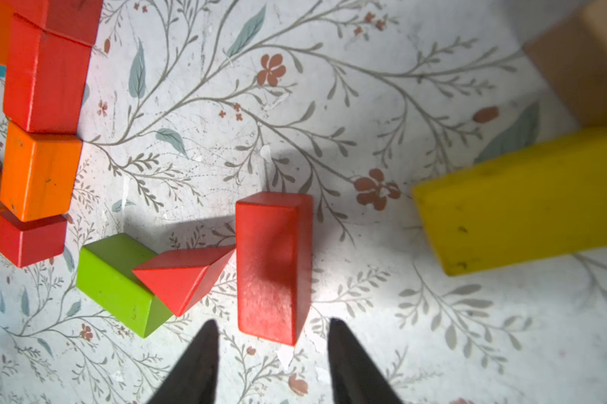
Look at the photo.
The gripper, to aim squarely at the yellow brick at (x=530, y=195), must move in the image up.
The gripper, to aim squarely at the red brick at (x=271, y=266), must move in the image up.
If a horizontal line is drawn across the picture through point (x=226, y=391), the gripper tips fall above it.
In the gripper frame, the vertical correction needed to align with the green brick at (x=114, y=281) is 0.024 m down.
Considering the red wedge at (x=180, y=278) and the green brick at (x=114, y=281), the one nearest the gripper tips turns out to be the red wedge.
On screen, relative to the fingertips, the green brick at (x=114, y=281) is higher.
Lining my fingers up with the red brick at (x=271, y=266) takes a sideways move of 0.003 m to the left.
